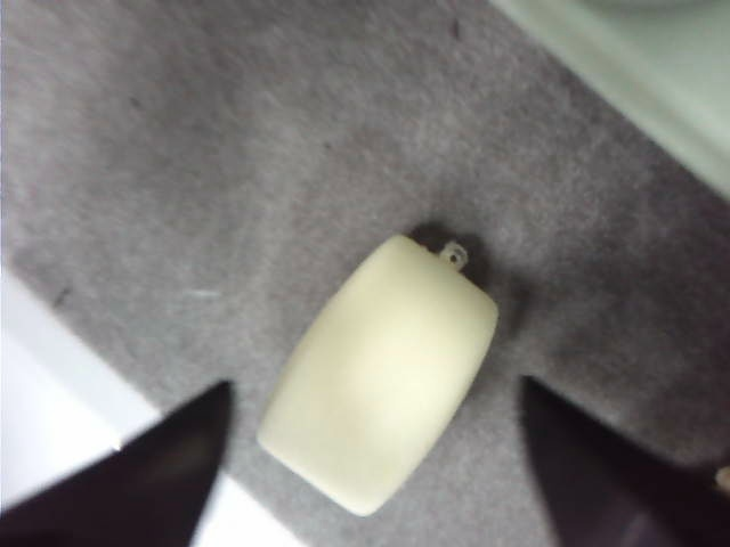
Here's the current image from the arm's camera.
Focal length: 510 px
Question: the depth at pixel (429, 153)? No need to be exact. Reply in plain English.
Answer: Roughly 13 cm.

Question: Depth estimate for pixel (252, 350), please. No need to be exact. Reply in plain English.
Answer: Close to 15 cm.

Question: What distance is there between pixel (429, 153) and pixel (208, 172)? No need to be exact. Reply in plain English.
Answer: Estimated: 6 cm.

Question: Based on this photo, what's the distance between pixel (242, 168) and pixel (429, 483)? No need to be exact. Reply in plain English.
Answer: About 10 cm apart.

